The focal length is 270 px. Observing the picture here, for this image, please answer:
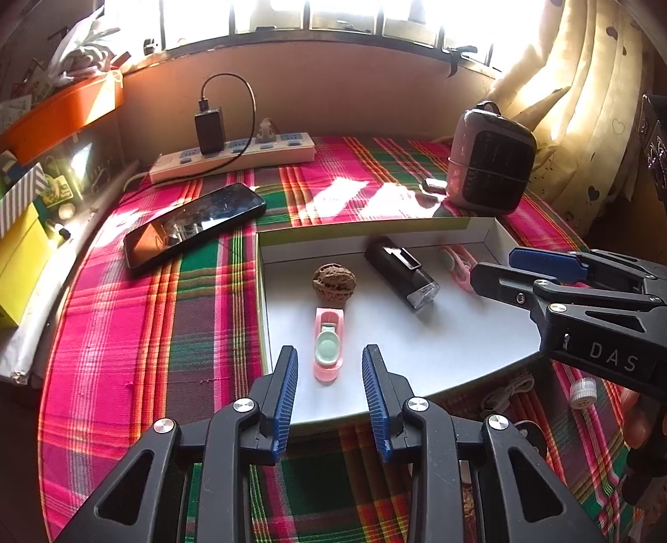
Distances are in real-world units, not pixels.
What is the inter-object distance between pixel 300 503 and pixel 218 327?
5.27 inches

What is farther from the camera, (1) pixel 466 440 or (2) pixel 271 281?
(2) pixel 271 281

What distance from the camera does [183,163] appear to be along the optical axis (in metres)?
0.33

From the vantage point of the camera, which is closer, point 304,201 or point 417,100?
point 304,201

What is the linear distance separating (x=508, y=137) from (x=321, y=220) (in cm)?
24.3

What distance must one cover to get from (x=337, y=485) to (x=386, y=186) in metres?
0.33

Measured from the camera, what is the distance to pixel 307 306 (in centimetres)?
19.9

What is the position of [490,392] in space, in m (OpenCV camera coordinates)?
(0.111, 0.084, 0.152)

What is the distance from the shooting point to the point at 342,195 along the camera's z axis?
0.31m

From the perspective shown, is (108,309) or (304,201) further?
(304,201)

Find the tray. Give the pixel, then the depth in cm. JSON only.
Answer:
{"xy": [416, 350], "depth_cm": 17.9}

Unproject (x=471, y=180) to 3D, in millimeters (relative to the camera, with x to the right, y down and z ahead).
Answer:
(165, -111, 282)

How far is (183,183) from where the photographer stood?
0.34 m

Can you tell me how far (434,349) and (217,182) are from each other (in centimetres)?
33.3

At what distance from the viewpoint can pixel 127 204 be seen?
0.30m

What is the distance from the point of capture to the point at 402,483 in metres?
0.12

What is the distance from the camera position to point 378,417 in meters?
0.08

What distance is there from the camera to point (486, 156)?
0.26 meters
